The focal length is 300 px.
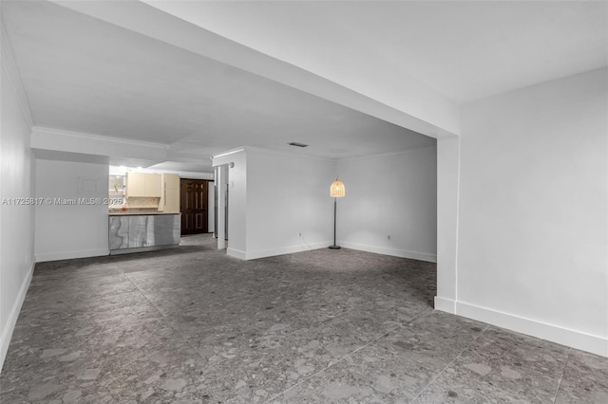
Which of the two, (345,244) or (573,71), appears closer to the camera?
(573,71)

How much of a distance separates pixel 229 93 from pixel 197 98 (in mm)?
416

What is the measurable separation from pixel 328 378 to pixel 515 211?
238 centimetres

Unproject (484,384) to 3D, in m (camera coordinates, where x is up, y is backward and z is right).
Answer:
(-1.27, -2.07, 1.26)

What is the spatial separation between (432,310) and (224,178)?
5868 millimetres

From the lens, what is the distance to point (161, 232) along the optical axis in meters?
7.61

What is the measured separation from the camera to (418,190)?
6434 millimetres

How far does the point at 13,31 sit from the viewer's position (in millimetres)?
2004

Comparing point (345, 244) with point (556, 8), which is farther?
point (345, 244)

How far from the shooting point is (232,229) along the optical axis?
6773mm

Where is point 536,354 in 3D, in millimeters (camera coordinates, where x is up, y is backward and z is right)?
(-1273, -2484, 1939)

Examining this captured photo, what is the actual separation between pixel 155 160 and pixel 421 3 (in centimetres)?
589

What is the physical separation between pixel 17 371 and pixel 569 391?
12.8 ft

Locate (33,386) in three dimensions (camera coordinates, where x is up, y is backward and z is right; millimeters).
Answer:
(-1249, -2012, -1827)

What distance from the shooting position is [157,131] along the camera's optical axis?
4.84 meters

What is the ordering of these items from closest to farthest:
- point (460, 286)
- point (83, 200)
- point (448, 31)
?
point (448, 31)
point (460, 286)
point (83, 200)

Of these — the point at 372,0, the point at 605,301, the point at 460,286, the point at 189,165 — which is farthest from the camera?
the point at 189,165

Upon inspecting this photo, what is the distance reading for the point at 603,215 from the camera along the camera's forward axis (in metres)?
2.48

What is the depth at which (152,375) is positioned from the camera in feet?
7.04

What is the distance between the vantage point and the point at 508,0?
1662 mm

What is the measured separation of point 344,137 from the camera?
529cm

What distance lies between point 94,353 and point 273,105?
2.96 m

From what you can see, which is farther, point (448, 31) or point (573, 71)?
point (573, 71)
